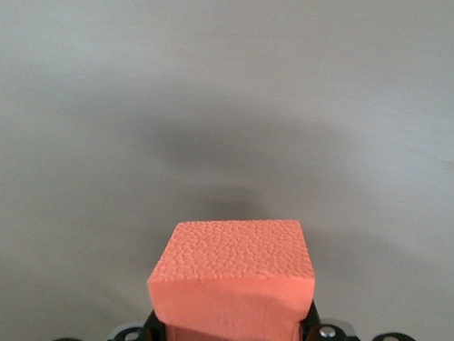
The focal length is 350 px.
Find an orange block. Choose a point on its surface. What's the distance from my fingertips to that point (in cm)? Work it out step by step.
Where the fingertips would meet: pixel (238, 303), depth ≈ 16.4 cm
Orange block: pixel (230, 283), depth ≈ 12.1 cm
Forward = object depth - fingertip depth = 12.1 - 16.4 = -4.3 cm
Right of the fingertips ≈ 0.0 cm
Down from the fingertips ≈ -2.3 cm
Total distance = √(forward² + right² + down²) = √((-4.3)² + 0.0² + (-2.3)²) = 4.9 cm
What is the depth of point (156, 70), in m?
0.25
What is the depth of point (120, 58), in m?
0.26
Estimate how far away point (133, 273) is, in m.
0.27
